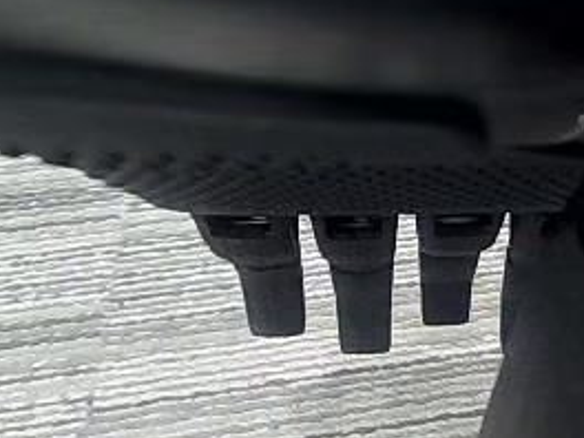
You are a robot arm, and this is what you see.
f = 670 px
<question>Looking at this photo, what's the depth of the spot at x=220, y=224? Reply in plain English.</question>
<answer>Its depth is about 11.7 centimetres.</answer>
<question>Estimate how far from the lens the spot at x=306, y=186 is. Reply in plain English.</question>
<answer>It's roughly 8.1 centimetres from the lens.</answer>
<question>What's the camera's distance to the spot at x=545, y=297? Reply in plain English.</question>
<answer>It's about 6.7 centimetres away.</answer>
